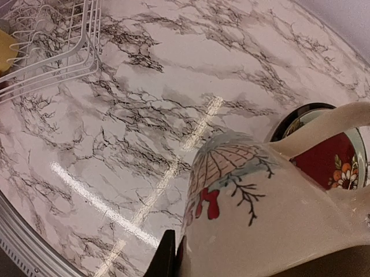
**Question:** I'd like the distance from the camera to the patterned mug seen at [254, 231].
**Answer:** 5.8 cm

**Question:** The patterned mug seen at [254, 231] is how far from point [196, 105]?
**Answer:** 25.8 cm

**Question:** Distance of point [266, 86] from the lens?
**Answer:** 30.4 cm

